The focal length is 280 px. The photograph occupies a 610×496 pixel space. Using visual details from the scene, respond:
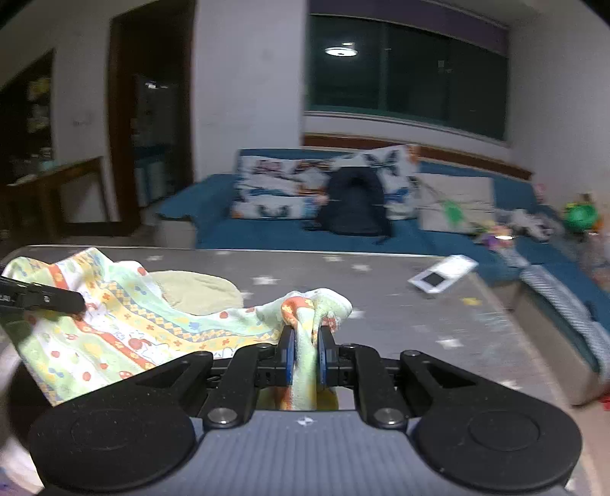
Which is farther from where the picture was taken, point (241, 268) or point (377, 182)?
point (377, 182)

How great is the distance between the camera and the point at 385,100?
236.0 centimetres

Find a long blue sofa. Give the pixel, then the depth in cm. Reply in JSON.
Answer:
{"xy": [297, 233], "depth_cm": 141.0}

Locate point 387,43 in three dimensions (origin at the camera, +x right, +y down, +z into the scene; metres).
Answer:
(0.771, -2.193, 2.070)

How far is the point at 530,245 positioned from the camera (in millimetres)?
1462

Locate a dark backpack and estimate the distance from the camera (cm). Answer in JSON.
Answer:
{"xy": [355, 206], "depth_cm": 140.7}

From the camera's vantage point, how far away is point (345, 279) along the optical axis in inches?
16.34

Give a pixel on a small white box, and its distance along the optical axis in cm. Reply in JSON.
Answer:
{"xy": [442, 277], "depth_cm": 41.3}

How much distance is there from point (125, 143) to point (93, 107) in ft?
1.725

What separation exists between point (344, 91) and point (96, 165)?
95.28 inches

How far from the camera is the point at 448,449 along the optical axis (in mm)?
41

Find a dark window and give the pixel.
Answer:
(404, 92)

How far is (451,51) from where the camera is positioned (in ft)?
6.726

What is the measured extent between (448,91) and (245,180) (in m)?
2.298

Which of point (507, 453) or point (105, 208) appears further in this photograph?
point (105, 208)

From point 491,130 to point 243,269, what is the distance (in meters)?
3.278

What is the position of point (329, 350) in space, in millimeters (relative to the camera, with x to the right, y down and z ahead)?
(7, 31, 101)

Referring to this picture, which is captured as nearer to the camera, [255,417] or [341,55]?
[255,417]

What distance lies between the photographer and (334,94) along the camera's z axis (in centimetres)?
232.9

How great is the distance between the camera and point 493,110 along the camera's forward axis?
7.541 feet

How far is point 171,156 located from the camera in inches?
132.65

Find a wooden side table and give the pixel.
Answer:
[50,183]
